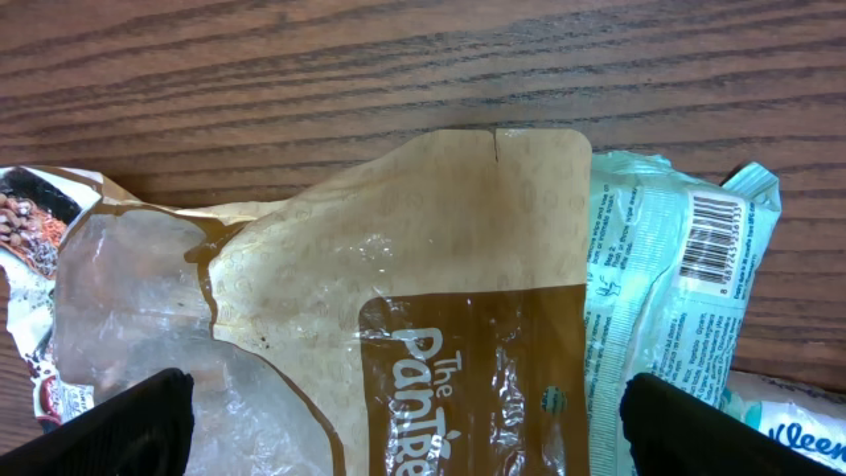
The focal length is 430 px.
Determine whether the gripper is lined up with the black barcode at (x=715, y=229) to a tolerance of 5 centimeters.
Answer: no
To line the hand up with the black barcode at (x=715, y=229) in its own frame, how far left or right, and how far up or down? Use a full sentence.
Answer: To line the gripper up with the black barcode at (x=715, y=229) in its own frame, it should move 8.3 centimeters right and 2.3 centimeters up.
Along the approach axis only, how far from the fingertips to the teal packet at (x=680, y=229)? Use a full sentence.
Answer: The approach-axis offset between the TCP and the teal packet at (x=680, y=229) is 3.9 centimeters.
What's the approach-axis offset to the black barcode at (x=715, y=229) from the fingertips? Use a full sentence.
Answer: To be level with the black barcode at (x=715, y=229), the gripper must still advance 3.9 centimeters.
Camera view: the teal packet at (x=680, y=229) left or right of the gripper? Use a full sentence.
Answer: With the gripper as reference, the teal packet at (x=680, y=229) sits to the right.
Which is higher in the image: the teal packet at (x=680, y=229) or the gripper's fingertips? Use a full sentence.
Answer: In the image, the teal packet at (x=680, y=229) appears higher than the gripper's fingertips.
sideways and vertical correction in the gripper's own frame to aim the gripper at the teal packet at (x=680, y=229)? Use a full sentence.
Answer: Aligning the claw with the teal packet at (x=680, y=229) in the gripper's own frame takes 7.4 centimeters right and 2.3 centimeters up.
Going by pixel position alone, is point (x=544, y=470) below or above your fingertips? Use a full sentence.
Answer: Point (x=544, y=470) appears below the fingertips in the image.
